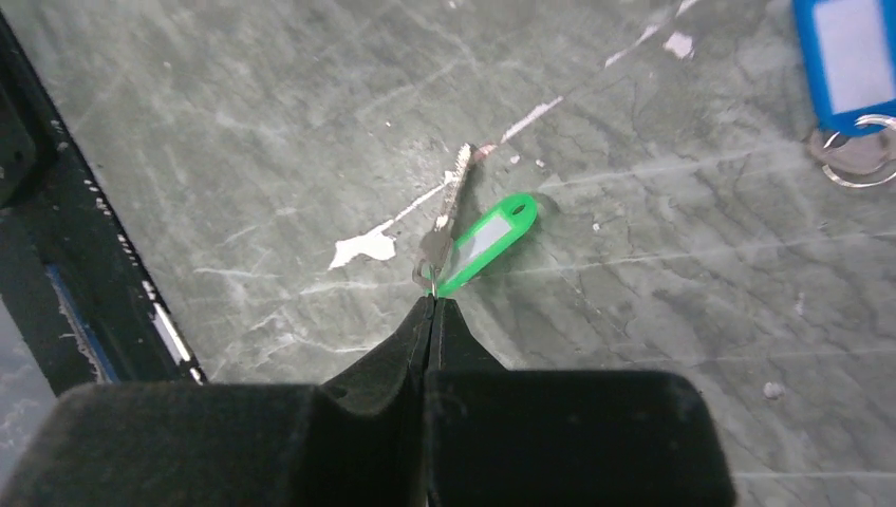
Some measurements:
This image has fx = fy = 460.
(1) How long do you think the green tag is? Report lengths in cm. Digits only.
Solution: 4.3
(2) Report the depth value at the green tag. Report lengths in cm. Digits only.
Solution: 15.5
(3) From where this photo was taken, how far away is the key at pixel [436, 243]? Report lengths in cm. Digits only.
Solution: 16.8
